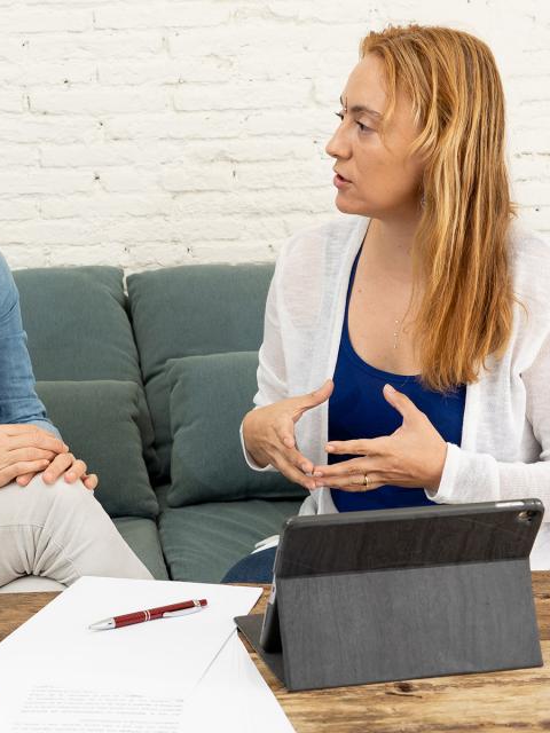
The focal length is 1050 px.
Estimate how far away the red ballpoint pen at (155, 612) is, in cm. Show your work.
Edge pixels: (89, 628), (207, 602)
Actual size parallel to the image plane ≈ 13.3 cm
Apparent size = √((207 - 89)² + (628 - 602)²) = 121 px
Distance = focal length · actual size / apparent size = 1050 · 13.3 / 121 = 115.4 cm
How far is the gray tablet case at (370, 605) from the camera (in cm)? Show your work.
Edge pixels: (236, 619), (533, 596)
Actual size parallel to the image plane ≈ 29.2 cm
Apparent size = √((533 - 236)² + (619 - 596)²) = 298 px
Distance = focal length · actual size / apparent size = 1050 · 29.2 / 298 = 102.9 cm
